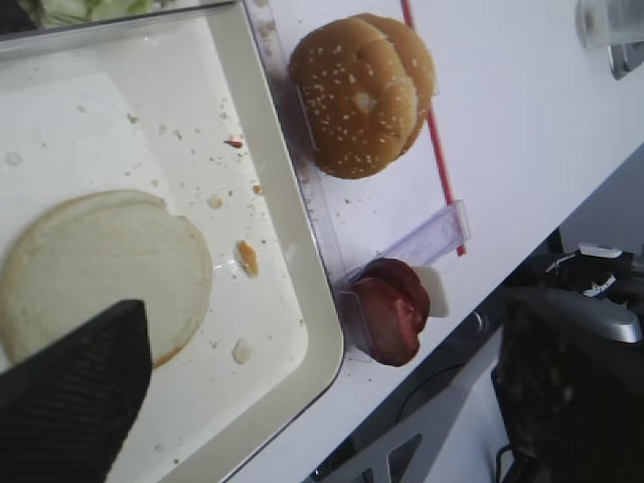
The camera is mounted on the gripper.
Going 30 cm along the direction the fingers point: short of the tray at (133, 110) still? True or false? false
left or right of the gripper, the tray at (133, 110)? left
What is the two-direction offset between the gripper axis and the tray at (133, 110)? left 9.3 cm, then up 3.0 cm
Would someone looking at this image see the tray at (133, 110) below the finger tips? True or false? false
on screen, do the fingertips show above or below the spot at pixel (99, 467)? above
